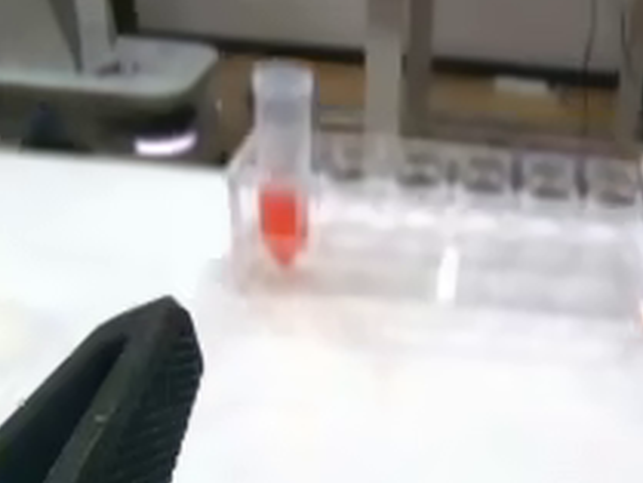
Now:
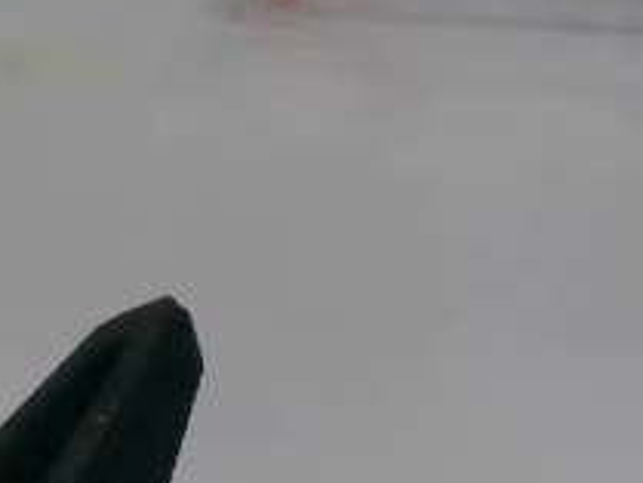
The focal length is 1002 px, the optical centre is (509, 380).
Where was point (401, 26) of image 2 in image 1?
[387, 301]
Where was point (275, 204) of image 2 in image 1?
[274, 468]
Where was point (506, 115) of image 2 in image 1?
[476, 387]
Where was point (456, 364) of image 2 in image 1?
out of view
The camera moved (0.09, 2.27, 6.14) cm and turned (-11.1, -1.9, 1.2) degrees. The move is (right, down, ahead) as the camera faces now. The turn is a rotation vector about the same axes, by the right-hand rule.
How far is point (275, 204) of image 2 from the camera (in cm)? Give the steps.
Match in image 1: (274, 468)
Lens distortion: small
With the camera's turn undone = (274, 468) rotated by (11.1, 1.9, -1.2) degrees = (308, 278)
Shift in y = 278 - 204 = 74 px
Pixels from centre = 278 - 380 = -102 px
Depth = (focal length × move down - pixels from centre × move ahead) / shift = (1002 × 2.27 - (-102) × 6.14) / 74 = (2274.54 - (-626.28)) / 74 = 2900.82 / 74 = 39.2 cm
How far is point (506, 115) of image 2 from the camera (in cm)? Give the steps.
Match in image 1: (476, 387)
Lens distortion: small
With the camera's turn undone = (476, 387) rotated by (11.1, 1.9, -1.2) degrees = (507, 191)
Shift in y = 191 - 115 = 76 px
Pixels from centre = 191 - 380 = -189 px
Depth = (focal length × move down - pixels from centre × move ahead) / shift = (1002 × 2.27 - (-189) × 6.14) / 76 = (2274.54 - (-1160.46)) / 76 = 3435 / 76 = 45.2 cm
